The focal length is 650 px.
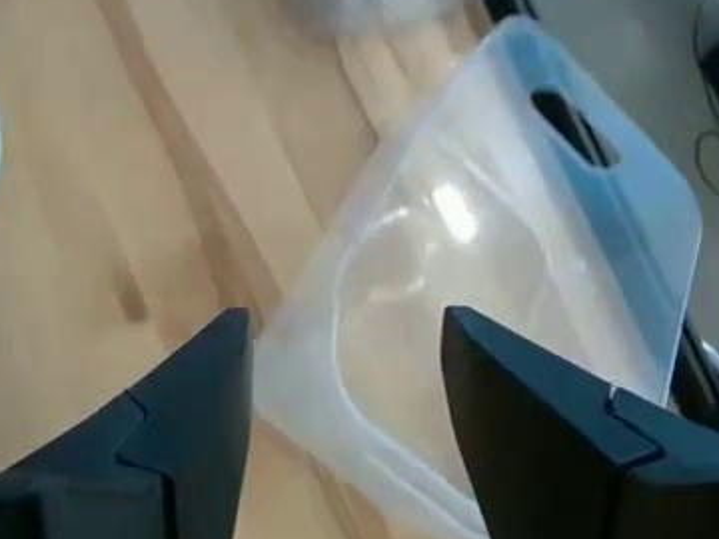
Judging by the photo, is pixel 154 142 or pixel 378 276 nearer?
pixel 154 142

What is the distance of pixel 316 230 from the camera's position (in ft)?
0.98

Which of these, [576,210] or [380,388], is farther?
[576,210]

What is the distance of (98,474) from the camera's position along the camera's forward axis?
5.7 centimetres

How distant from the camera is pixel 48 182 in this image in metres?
0.23

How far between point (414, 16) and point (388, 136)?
0.276ft

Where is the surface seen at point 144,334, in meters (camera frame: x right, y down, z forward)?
(-0.082, 0.025, 0.242)

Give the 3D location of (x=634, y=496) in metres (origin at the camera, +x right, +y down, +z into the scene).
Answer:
(0.026, 0.021, 0.065)

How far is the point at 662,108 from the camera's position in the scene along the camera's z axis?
219.3cm

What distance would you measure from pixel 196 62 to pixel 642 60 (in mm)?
2246

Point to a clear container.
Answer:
(524, 276)

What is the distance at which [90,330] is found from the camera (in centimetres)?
23.1

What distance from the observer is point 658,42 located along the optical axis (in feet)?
7.50

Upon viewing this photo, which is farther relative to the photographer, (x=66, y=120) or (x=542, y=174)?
(x=542, y=174)

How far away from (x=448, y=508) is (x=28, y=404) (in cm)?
17.0

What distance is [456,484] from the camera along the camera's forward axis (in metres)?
0.30

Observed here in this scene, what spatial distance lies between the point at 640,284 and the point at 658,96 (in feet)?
6.77

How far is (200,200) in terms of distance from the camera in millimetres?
268
